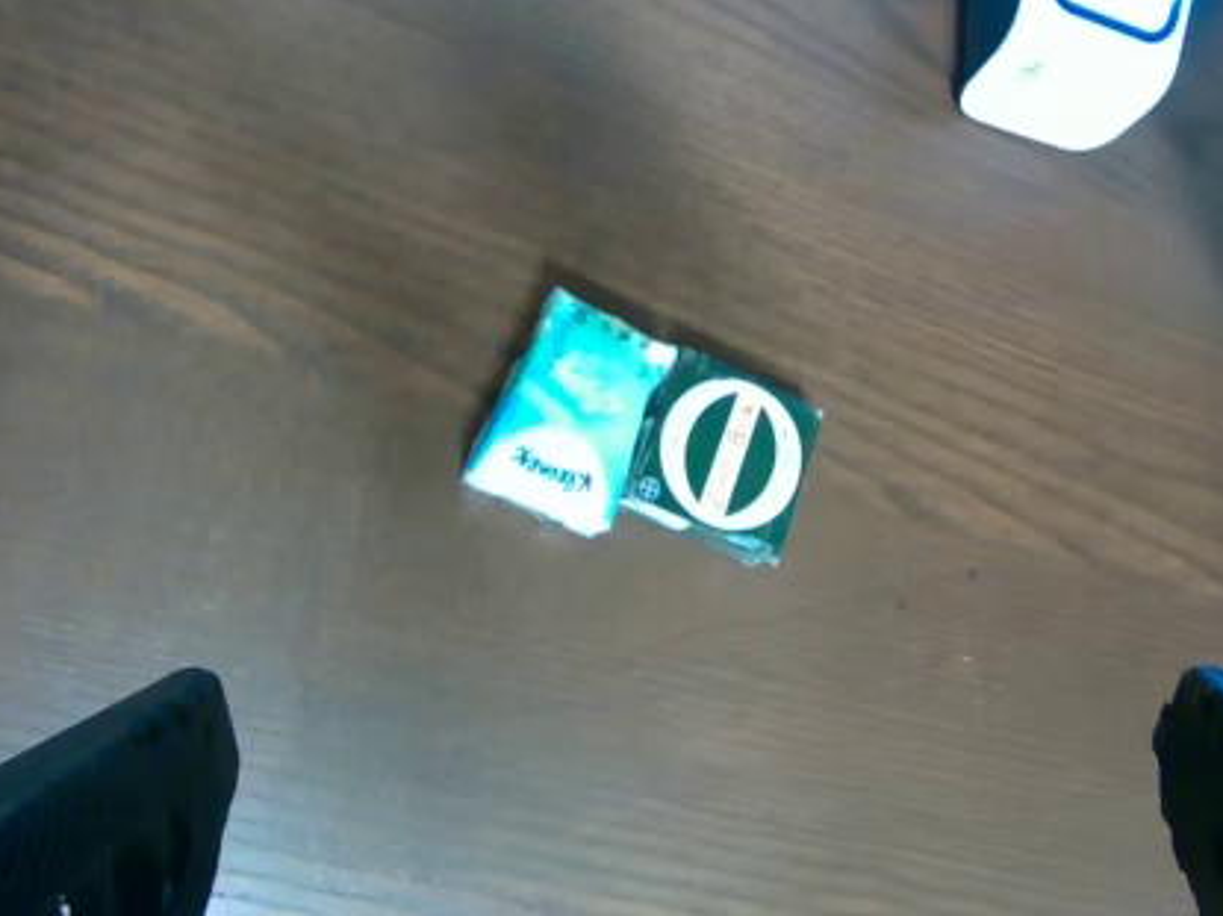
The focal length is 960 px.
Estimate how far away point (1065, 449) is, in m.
0.442
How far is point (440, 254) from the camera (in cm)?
36.1
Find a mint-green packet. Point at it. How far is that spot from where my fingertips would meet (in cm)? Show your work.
Where the fingertips would meet: pixel (680, 726), depth ≈ 9.5 cm
Mint-green packet: pixel (552, 455), depth ≈ 32.7 cm
Ahead = object depth − fingertip depth = 32.7 − 9.5 = 23.2 cm
Right of the fingertips ≈ -4.6 cm
Down from the fingertips ≈ -1.1 cm
Distance = √(ahead² + right² + down²) = √(23.2² + (-4.6)² + (-1.1)²) = 23.7 cm
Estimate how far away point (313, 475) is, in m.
0.328
